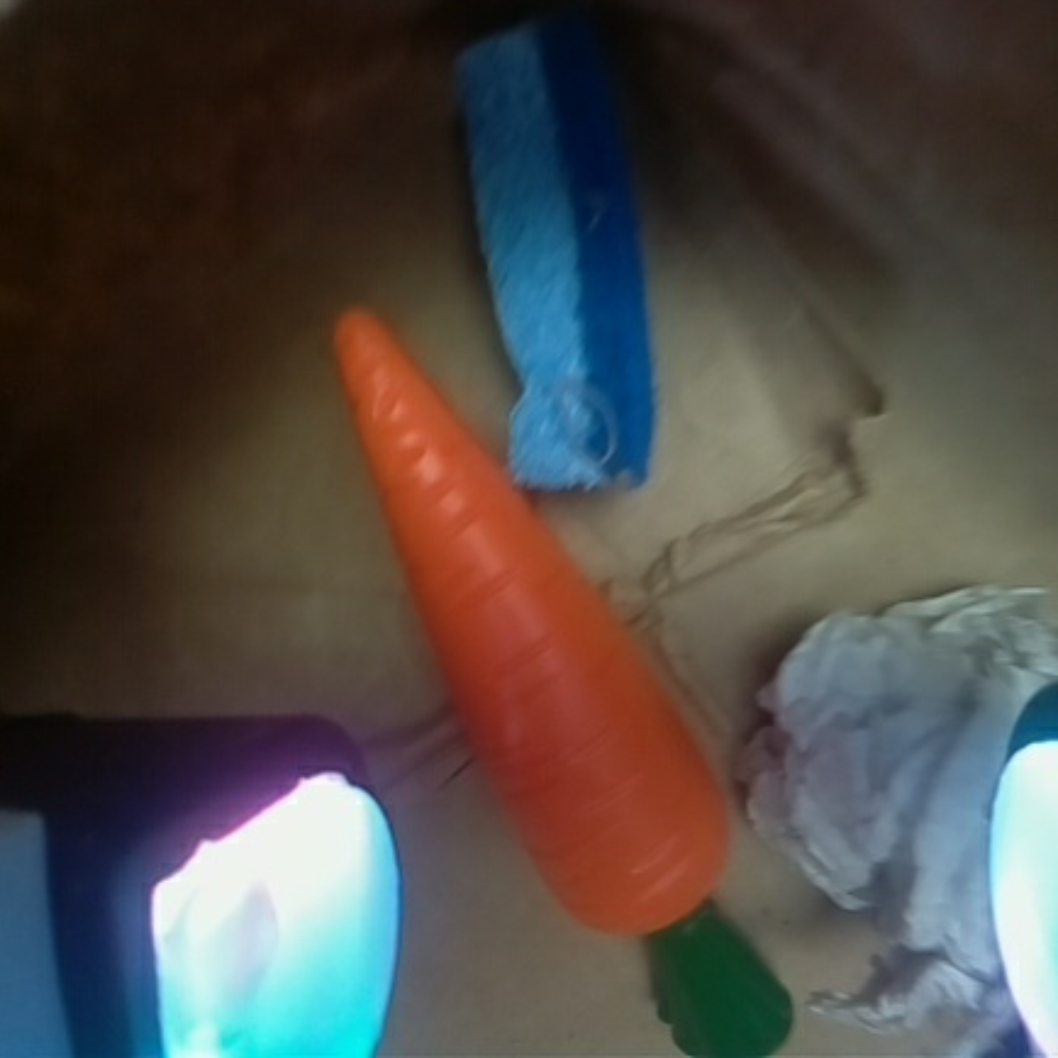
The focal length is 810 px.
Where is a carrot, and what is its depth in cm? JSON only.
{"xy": [539, 647], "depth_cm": 10.6}
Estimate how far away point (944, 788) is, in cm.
10.4
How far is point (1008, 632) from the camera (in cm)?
12.0
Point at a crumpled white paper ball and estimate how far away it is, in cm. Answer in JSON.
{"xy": [908, 778], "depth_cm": 10.5}
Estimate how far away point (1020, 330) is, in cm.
12.8
